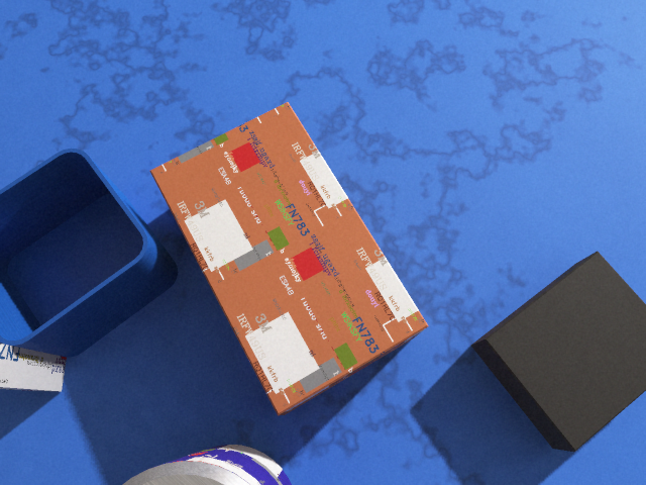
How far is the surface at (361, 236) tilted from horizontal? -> 0 degrees
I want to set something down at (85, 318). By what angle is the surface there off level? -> 90 degrees
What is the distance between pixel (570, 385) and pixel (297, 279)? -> 15 centimetres
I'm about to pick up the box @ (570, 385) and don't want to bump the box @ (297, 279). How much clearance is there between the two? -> 3 centimetres
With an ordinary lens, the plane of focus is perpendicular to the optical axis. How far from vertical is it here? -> 73 degrees
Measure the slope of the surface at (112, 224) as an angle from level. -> 0 degrees
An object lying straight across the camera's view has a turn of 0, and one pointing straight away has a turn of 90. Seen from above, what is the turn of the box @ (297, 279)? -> 60 degrees
